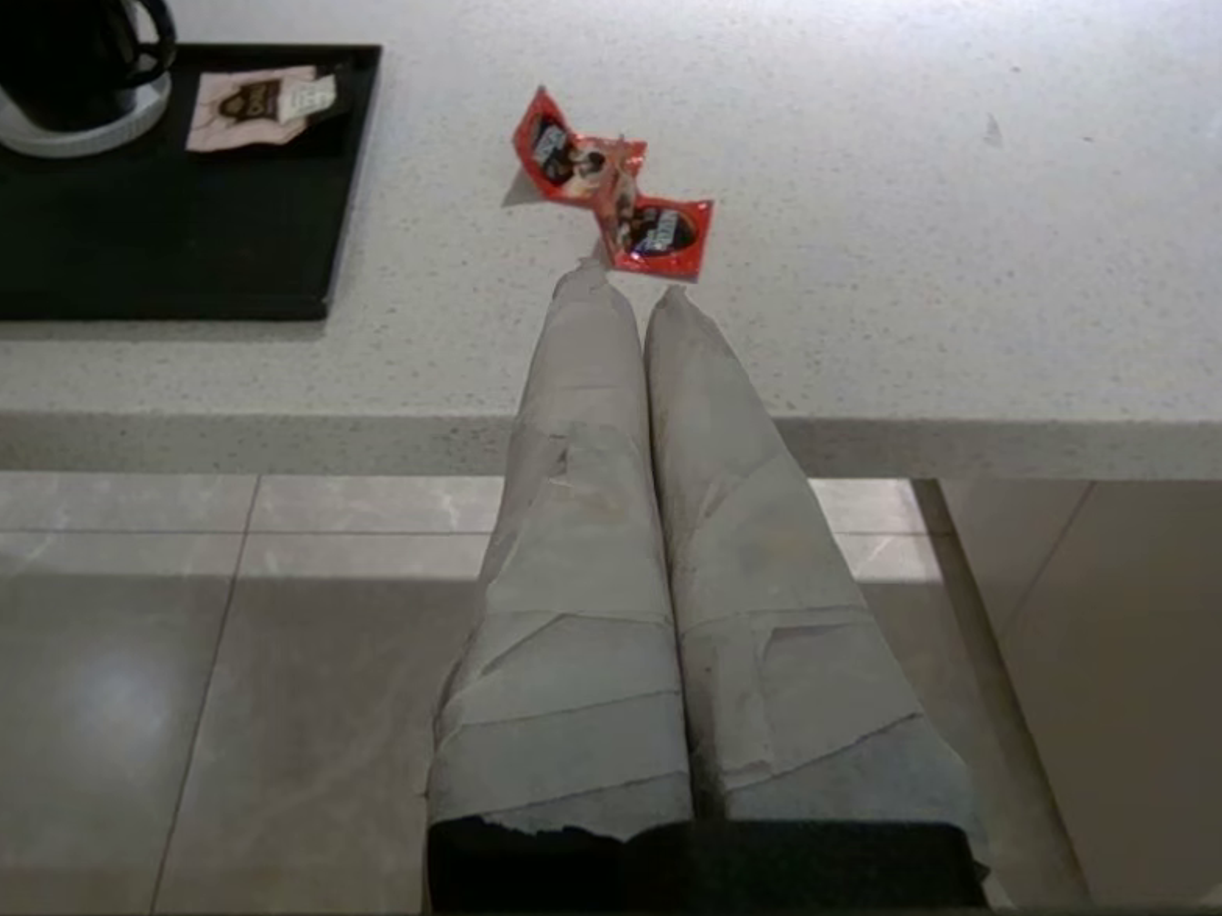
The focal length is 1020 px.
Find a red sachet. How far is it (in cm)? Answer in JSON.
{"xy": [567, 159], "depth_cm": 51.6}
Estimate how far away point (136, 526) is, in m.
1.46
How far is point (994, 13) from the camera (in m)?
0.68
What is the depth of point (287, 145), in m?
0.53
